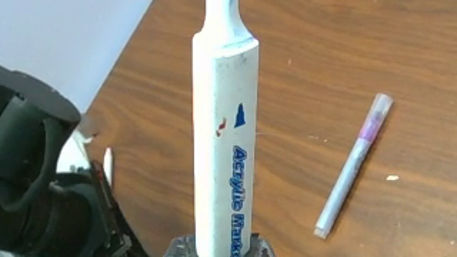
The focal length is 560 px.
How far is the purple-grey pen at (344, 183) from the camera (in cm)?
42.6
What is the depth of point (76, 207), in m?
0.421
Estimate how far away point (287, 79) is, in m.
0.517
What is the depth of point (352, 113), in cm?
45.3
